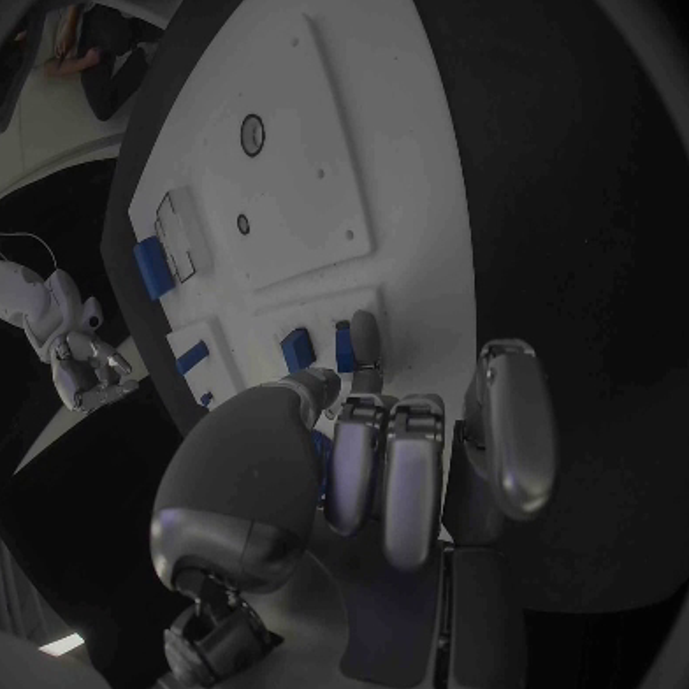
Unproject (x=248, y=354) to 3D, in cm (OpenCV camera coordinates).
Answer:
(-9.9, 0.7, 23.6)

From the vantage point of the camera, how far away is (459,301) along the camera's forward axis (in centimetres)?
12.4

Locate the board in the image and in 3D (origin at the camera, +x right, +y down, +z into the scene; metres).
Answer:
(271, 181), at (-0.044, -0.084, 0.138)

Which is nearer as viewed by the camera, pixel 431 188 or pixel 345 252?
pixel 431 188

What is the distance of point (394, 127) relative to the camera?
0.105m

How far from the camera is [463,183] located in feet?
0.333

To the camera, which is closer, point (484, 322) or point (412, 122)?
point (412, 122)

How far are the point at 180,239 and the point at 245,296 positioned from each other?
0.084 meters

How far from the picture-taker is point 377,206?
0.126 metres

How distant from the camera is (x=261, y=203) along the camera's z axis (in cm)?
14.8

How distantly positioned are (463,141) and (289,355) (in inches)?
5.82

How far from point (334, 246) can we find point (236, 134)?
0.098 meters

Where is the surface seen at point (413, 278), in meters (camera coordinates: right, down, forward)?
(0.039, -0.030, 0.132)

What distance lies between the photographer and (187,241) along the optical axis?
18.8 cm

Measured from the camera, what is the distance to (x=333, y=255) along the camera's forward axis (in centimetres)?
14.0

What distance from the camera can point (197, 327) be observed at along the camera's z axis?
0.819 ft

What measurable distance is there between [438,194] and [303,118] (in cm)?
8.0
